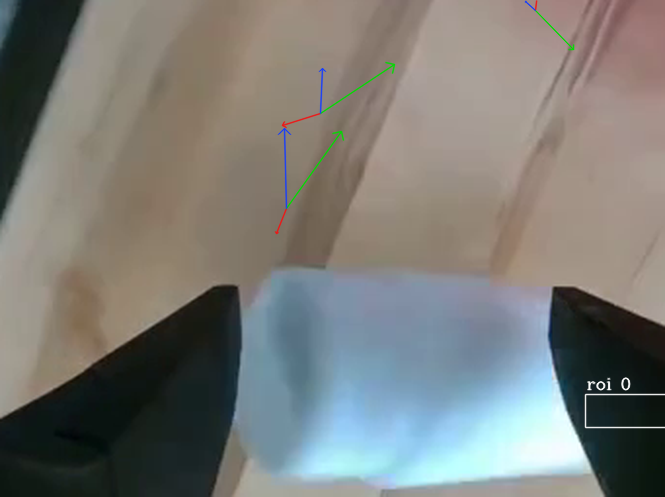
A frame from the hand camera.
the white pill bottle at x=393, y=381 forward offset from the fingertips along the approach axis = 0.4 inches.
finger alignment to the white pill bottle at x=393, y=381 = 0.1 inches to the left / 0.9 inches down.
